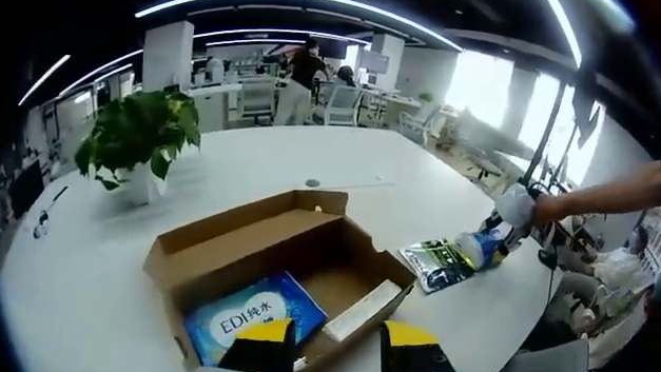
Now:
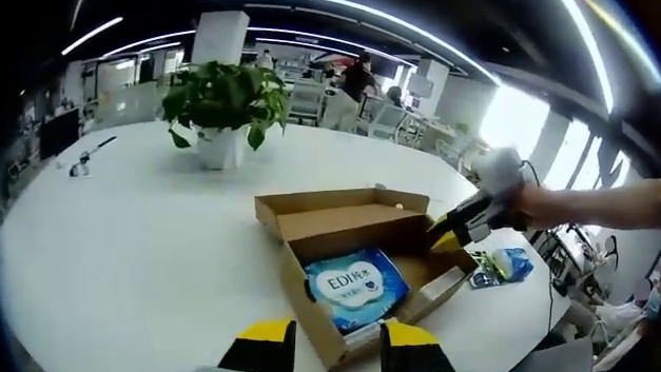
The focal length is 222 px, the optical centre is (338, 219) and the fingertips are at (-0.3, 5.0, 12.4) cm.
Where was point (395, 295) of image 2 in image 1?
[303, 330]
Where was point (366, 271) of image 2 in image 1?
[266, 304]
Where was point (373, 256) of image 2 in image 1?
[278, 283]
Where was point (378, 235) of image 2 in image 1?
[286, 254]
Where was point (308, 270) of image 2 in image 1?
[199, 314]
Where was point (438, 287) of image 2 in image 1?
[356, 315]
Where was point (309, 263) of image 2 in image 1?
[204, 305]
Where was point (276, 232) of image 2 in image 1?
[157, 281]
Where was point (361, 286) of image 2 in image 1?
[257, 326]
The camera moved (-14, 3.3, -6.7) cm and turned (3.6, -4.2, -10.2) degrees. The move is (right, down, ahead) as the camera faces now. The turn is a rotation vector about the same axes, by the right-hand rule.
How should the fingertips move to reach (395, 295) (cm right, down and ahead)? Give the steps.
Same point in image 1: (303, 330)
Lens distortion: too large to triangulate
Depth by eye ≈ 31.8 cm
Right of the camera ≈ 8.7 cm
Down from the camera ≈ 11.6 cm
Offset = (right, down, depth) - fingertips = (8.7, 11.6, 31.8) - (-0.3, 5.0, 12.4) = (9.0, 6.6, 19.4) cm
Between the fingers? no
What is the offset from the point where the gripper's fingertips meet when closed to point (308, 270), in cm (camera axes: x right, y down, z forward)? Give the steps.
Same point in image 1: (199, 314)
Lens distortion: too large to triangulate
Depth by eye ≈ 30.6 cm
Right of the camera ≈ -4.3 cm
Down from the camera ≈ 7.1 cm
Offset = (right, down, depth) - fingertips = (-4.3, 7.1, 30.6) - (-0.3, 5.0, 12.4) = (-4.0, 2.1, 18.2) cm
Between the fingers? no
